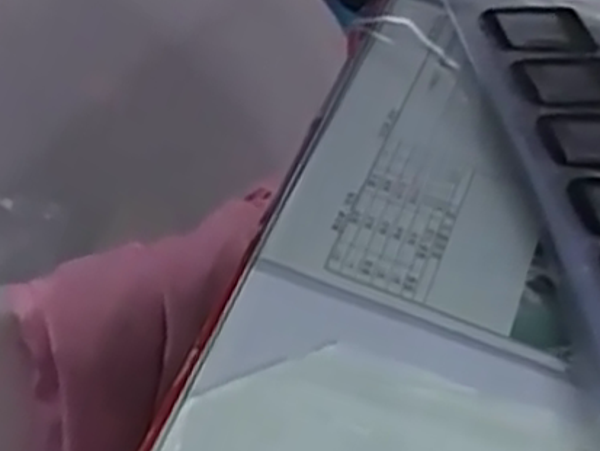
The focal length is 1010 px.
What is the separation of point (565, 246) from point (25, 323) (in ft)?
1.078

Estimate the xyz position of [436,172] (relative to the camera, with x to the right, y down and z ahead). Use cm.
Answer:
(6.1, -2.3, 46.1)

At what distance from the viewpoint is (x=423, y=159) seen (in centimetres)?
46.7

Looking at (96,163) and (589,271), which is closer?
(589,271)

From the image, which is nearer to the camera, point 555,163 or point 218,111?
point 555,163

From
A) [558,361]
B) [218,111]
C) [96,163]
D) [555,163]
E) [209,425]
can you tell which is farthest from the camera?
[96,163]

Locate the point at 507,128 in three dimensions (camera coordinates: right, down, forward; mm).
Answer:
(94, -44, 475)

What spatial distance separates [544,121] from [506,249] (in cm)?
7.6

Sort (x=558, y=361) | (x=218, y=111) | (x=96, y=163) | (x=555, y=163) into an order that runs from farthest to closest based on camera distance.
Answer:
(x=96, y=163), (x=218, y=111), (x=555, y=163), (x=558, y=361)

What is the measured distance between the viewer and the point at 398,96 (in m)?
0.490

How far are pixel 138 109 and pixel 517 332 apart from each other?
70.6cm

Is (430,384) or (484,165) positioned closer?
(430,384)

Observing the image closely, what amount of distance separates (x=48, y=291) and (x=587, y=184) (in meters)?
0.328

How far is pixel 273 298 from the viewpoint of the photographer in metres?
0.397

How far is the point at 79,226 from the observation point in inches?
43.42

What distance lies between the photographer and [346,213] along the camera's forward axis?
1.425ft

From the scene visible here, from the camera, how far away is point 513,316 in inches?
16.30

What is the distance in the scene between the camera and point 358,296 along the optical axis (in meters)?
0.407

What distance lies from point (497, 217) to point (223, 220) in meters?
0.275

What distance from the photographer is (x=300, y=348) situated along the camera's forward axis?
0.384 m

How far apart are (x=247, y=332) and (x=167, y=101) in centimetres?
66.8

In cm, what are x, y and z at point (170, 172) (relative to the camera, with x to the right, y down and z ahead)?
(-13.2, -5.4, 103.2)

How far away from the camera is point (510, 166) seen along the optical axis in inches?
18.25
